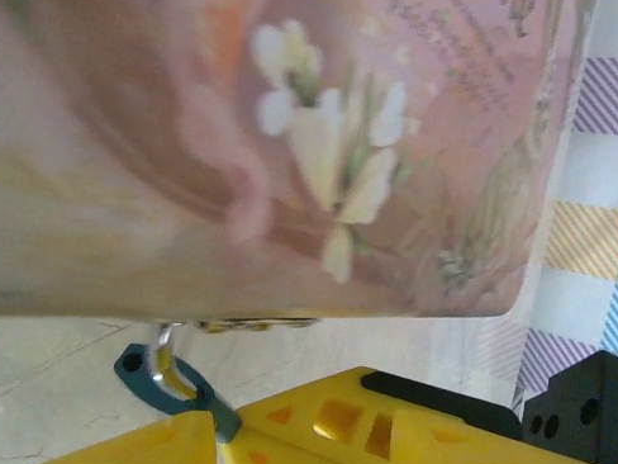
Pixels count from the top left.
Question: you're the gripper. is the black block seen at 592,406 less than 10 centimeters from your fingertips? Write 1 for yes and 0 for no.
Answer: 1

